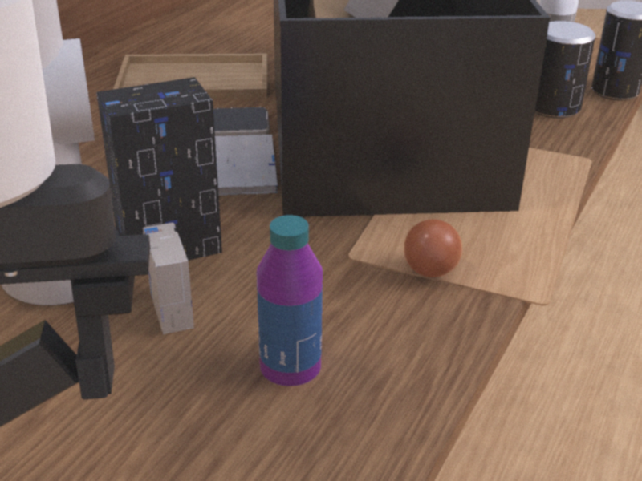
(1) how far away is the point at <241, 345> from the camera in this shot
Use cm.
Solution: 77.5
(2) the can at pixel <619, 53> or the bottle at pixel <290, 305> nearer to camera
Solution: bottle
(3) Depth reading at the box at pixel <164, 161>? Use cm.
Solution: 81.3
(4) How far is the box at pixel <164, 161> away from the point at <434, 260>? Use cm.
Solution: 27.0
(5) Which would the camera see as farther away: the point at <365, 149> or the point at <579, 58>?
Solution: point at <579, 58>
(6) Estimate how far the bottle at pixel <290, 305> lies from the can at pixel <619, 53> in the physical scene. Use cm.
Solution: 71.7
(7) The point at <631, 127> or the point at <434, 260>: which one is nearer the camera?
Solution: point at <434, 260>
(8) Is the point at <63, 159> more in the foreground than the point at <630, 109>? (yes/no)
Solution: yes
